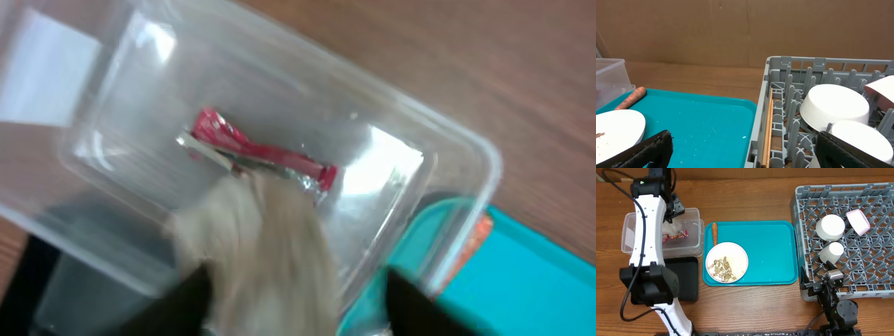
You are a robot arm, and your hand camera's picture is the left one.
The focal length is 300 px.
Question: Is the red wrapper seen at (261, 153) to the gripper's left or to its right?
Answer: Left

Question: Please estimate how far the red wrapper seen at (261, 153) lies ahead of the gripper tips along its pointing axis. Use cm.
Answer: Approximately 18.6 cm

